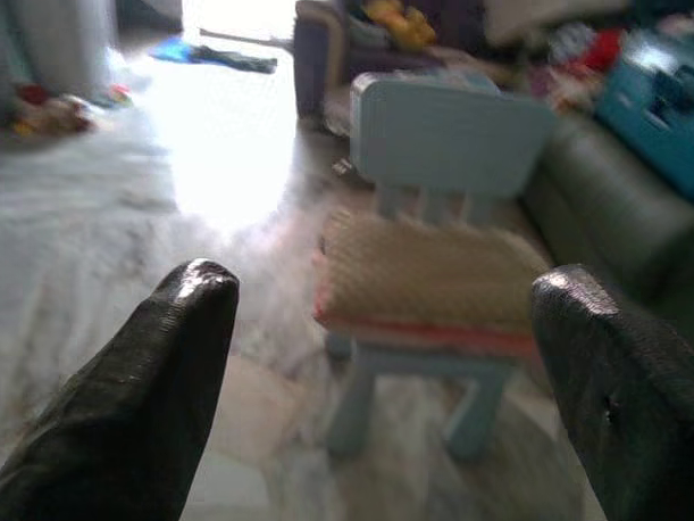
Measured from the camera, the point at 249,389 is 40in away.
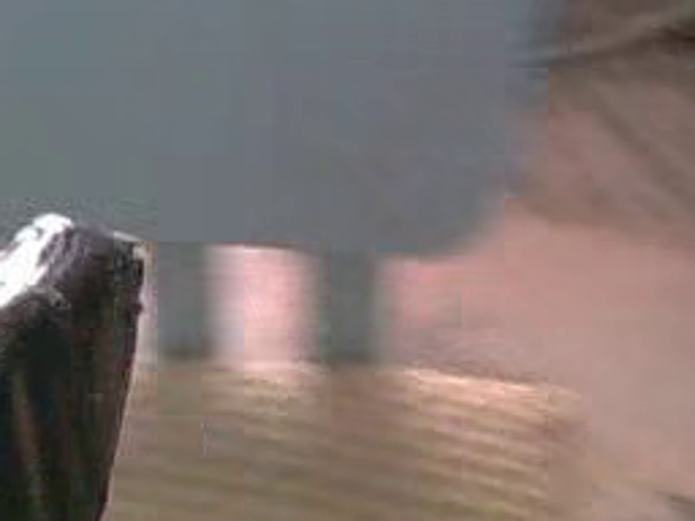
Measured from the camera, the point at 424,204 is 22in away.
